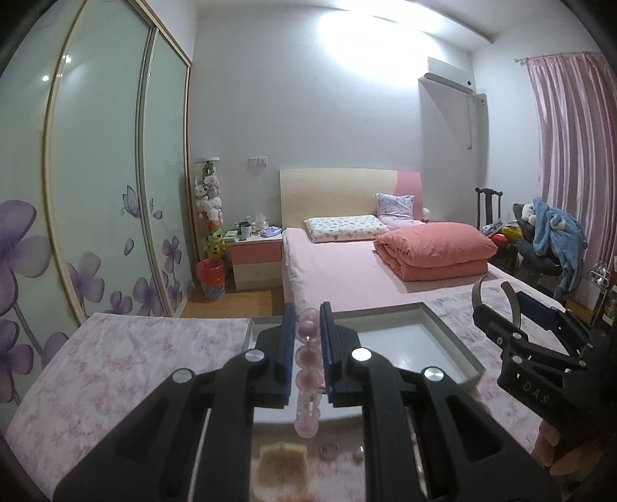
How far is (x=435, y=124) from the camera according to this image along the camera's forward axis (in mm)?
2123

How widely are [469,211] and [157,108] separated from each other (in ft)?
11.214

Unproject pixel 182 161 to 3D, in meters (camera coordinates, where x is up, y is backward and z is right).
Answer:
(0.815, -1.805, -1.125)

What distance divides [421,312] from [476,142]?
10.111 feet

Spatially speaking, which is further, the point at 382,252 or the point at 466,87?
the point at 466,87

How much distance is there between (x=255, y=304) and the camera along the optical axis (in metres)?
1.818

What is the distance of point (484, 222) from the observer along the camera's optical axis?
6.904 ft

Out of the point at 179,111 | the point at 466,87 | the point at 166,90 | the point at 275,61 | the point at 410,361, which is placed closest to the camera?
the point at 410,361

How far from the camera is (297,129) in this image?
78.28 inches

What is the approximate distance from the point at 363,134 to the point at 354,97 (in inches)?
15.88

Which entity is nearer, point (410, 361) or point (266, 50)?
point (410, 361)

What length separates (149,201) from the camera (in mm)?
1260

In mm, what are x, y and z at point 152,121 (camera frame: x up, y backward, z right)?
(889, -1172, -1053)

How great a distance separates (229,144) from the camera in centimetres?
193.8

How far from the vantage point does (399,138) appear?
212.9 centimetres

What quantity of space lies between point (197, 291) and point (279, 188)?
1218 millimetres

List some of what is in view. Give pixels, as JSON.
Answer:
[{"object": "cuff", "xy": [514, 309]}]

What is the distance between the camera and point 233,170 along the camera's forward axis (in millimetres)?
2021
